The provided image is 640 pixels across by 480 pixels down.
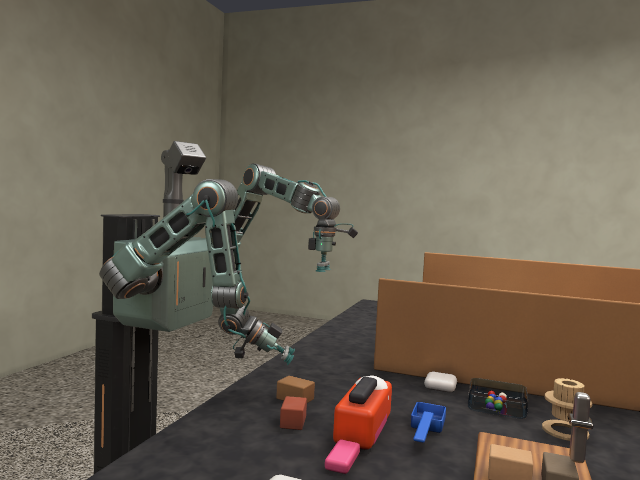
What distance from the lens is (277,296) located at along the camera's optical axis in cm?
585.6

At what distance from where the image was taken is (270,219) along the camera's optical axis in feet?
19.124

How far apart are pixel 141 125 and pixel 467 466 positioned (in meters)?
4.373

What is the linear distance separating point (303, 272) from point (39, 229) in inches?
109.01

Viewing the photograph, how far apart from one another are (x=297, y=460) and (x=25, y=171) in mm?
3359

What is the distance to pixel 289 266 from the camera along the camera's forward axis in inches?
227.73

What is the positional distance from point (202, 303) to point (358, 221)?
3877mm

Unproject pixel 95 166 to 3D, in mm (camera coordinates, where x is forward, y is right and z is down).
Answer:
(4191, -1838, -602)

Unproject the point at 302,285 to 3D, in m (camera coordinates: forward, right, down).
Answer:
(5.745, -0.196, 0.511)

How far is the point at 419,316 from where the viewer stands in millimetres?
1595

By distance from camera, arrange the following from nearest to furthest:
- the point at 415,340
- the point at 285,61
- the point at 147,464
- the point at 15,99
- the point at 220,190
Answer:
the point at 147,464 → the point at 220,190 → the point at 415,340 → the point at 15,99 → the point at 285,61

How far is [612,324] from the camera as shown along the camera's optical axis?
4.649 feet

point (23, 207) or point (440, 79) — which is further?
point (440, 79)

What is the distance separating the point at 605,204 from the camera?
184.84 inches

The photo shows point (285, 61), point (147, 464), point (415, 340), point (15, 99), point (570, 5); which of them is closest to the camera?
point (147, 464)

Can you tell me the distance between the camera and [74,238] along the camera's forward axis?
4.037m

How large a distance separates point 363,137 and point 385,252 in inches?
48.73

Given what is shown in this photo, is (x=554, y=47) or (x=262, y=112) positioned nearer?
(x=554, y=47)

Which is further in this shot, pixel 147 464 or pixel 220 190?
pixel 220 190

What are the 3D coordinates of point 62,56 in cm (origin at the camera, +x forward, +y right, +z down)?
(380.7, -191.5, -136.5)

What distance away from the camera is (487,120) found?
4992 mm

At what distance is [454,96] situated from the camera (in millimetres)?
5082

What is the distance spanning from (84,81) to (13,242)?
1.379 m
